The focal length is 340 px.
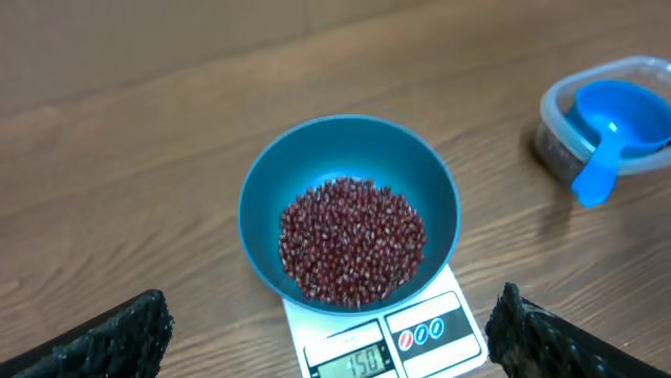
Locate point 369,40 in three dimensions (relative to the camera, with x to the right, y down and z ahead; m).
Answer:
(0.049, -0.225, 0.512)

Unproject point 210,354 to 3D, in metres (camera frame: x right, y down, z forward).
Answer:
(-0.113, 0.147, 0.302)

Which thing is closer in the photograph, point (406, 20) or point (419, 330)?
point (419, 330)

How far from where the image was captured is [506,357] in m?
0.092

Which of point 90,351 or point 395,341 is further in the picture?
point 395,341

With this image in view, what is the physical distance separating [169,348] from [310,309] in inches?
6.69

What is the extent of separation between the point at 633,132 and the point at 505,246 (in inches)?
7.17

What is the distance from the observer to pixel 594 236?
0.346 m

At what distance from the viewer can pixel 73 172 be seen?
406mm

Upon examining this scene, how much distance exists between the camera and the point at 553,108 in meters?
0.338

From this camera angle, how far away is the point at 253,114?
17.48 inches

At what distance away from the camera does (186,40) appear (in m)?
0.466

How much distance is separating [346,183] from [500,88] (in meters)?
0.274

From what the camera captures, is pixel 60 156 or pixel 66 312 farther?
pixel 60 156

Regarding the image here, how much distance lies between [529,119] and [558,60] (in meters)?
0.129

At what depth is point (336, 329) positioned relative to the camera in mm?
291

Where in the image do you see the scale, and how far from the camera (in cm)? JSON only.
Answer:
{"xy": [404, 338], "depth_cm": 28.7}

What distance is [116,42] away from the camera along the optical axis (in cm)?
43.7
